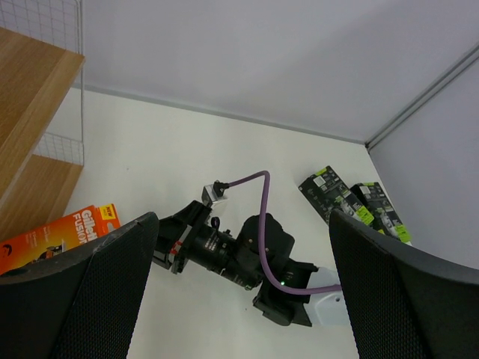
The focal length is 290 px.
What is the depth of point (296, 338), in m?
0.546
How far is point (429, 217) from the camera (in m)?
0.863
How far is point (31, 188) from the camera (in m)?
0.484
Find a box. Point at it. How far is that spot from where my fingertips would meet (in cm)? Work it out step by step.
Where the fingertips would meet: pixel (240, 217), depth ≈ 14.9 cm
Box: pixel (323, 188), depth ≈ 72.5 cm
Forward = object depth - fingertip depth = 72.5 - 14.9 = 57.6 cm
Right of the fingertips ≈ 19.9 cm
Down from the fingertips ≈ 0.2 cm
Total distance = √(forward² + right² + down²) = √(57.6² + 19.9² + 0.2²) = 60.9 cm
